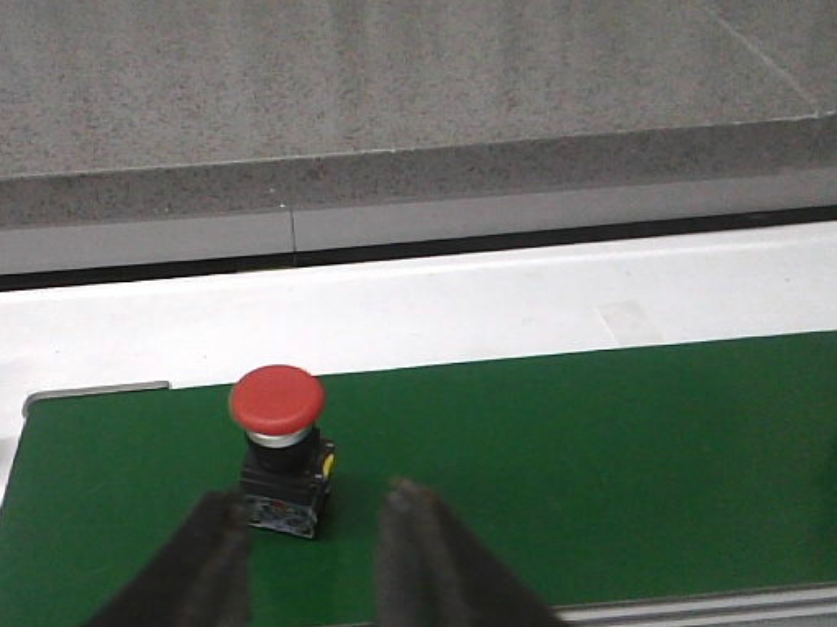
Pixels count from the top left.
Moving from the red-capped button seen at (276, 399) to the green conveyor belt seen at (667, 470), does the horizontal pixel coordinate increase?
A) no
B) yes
B)
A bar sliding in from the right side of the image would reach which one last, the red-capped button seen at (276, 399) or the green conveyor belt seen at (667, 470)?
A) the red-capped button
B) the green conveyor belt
A)
